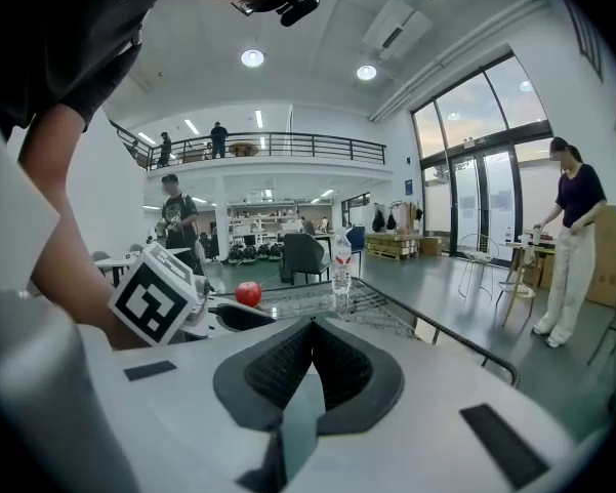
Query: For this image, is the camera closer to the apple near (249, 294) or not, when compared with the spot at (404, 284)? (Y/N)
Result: Y.
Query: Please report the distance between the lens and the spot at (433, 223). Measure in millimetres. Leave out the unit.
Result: 3551
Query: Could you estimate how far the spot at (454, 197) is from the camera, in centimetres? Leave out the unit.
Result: 280.4
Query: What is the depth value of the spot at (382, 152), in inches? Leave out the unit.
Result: 180.2
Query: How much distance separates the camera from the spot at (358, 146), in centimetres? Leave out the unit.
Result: 437.6
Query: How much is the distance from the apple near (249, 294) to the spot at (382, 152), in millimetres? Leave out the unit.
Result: 6072
